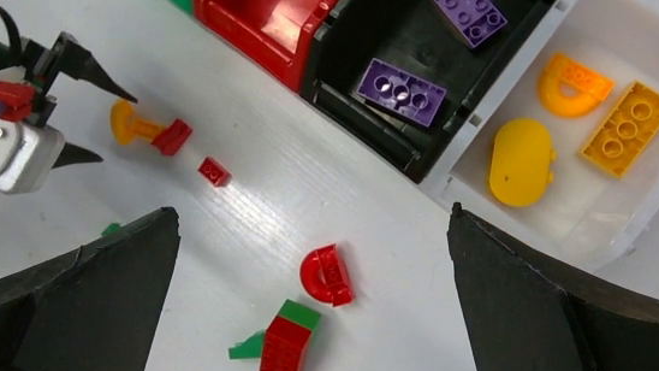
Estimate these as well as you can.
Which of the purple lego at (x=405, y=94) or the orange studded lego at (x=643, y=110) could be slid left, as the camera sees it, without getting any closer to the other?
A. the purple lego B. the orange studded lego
A
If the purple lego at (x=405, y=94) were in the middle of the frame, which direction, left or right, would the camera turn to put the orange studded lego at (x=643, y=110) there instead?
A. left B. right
B
